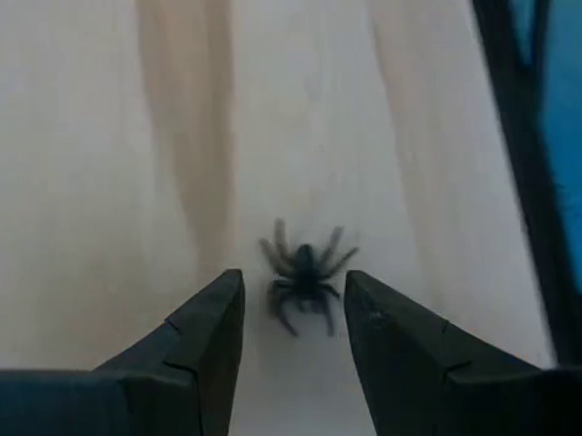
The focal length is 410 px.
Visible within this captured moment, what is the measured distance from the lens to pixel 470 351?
0.067 m

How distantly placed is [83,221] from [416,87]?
0.404 ft

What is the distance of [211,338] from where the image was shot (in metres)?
0.066

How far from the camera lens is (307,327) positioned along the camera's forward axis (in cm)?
12.2

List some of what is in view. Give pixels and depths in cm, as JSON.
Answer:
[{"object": "black spider", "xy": [302, 279], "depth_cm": 12.4}]

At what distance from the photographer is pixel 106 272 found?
104 mm

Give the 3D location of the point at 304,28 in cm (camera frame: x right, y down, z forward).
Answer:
(0.5, -6.5, 14.0)

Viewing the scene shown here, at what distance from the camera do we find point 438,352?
6.6cm

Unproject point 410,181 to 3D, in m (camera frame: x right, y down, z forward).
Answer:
(0.041, -0.013, 0.146)

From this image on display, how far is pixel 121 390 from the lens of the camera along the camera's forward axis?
0.108ft

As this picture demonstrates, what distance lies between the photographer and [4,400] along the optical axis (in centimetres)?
3.2

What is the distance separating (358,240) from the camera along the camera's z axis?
0.134 metres

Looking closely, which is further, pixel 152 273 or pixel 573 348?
pixel 573 348

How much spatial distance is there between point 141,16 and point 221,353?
0.102 meters

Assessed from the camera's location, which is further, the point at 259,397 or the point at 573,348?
the point at 573,348

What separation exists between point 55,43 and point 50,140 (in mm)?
28

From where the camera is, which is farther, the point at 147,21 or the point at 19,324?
the point at 147,21

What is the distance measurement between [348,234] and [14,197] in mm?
96
